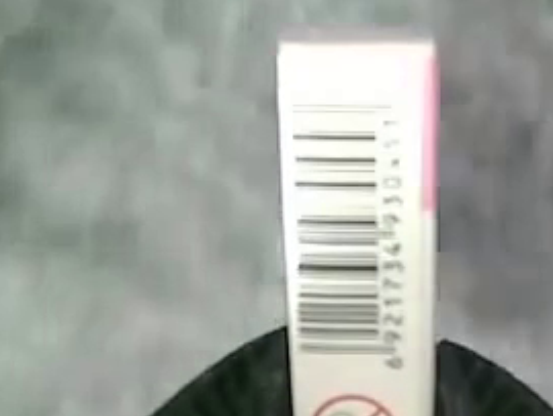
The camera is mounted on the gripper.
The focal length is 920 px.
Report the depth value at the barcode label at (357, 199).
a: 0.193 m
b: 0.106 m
b: 0.106 m
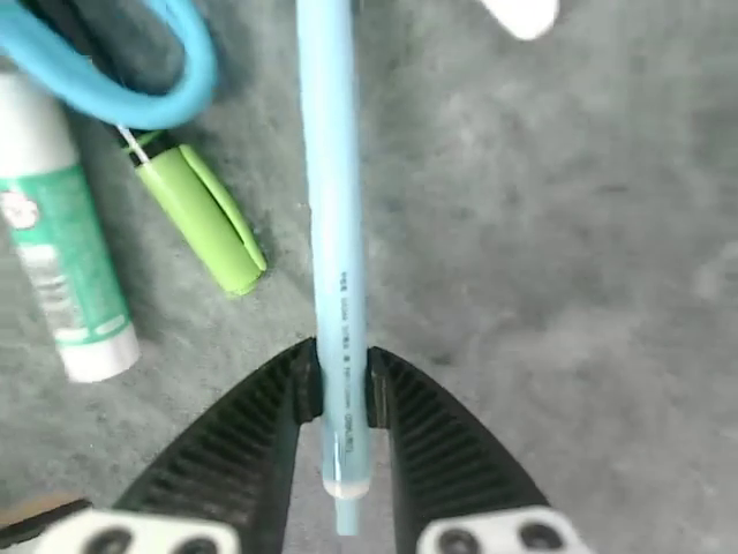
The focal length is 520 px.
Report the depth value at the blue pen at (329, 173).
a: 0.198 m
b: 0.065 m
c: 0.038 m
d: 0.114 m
d: 0.114 m
